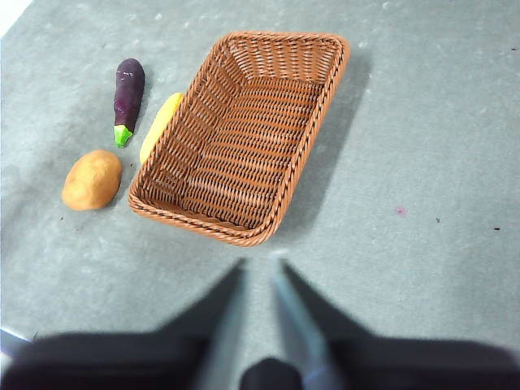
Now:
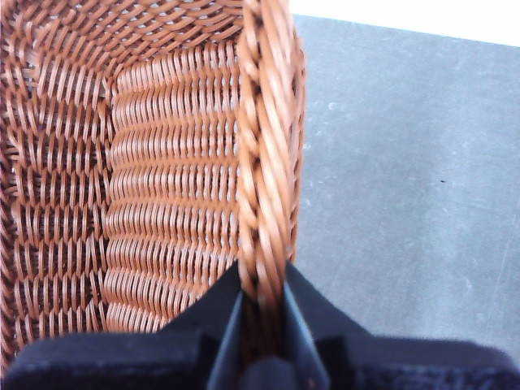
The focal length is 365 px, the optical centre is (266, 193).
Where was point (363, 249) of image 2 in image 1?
[428, 122]
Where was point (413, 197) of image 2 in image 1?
[480, 68]
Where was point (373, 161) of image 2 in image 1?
[433, 43]
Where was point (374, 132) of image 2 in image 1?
[431, 18]
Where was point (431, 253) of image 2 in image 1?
[505, 115]
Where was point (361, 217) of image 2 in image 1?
[424, 94]
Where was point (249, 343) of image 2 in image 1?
on the gripper
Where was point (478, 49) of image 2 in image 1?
out of view
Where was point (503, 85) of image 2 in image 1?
out of view
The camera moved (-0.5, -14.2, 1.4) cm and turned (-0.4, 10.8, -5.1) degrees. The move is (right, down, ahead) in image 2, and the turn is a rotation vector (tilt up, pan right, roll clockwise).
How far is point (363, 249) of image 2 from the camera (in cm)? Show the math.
Same point in image 1: (428, 122)
Lens distortion: small
Corrected for the turn = (428, 122) rotated by (0.4, -10.8, 5.1) degrees = (357, 135)
Disparity in y = 135 - 249 = -114 px
Pixels from centre = 135 - 193 = -58 px
Depth = (focal length * move down - pixels from centre * move ahead) / disparity = (365 * (-14.2) - (-58) * 1.4) / (-114) = (-5183 - (-81.2)) / (-114) = -5101.8 / (-114) = 44.8 cm
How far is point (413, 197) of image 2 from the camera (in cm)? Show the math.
Same point in image 1: (480, 68)
Lens distortion: small
Corrected for the turn = (480, 68) rotated by (0.4, -10.8, 5.1) degrees = (405, 91)
Disparity in y = 91 - 197 = -106 px
Pixels from centre = 91 - 193 = -102 px
Depth = (focal length * move down - pixels from centre * move ahead) / disparity = (365 * (-14.2) - (-102) * 1.4) / (-106) = (-5183 - (-142.8)) / (-106) = -5040.2 / (-106) = 47.5 cm
